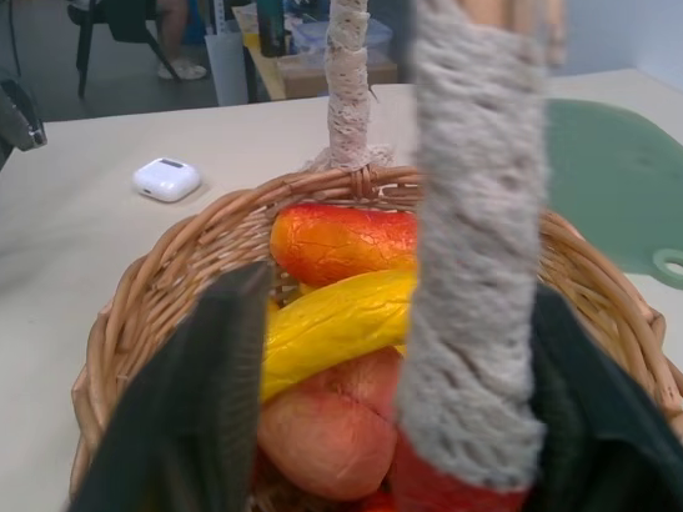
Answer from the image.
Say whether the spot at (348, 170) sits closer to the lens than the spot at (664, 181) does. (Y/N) Y
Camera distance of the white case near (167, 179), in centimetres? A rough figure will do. ~42 cm
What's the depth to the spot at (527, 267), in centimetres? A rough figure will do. ~6 cm
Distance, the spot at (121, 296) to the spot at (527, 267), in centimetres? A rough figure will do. ~16 cm
